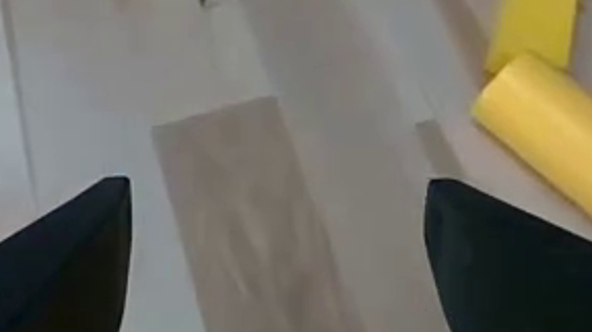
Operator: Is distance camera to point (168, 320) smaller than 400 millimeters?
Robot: Yep.
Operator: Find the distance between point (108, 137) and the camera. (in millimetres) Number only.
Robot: 229
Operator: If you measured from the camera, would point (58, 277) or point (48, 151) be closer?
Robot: point (58, 277)
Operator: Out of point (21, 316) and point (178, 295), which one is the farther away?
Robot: point (178, 295)
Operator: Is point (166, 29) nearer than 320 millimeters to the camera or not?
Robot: Yep.
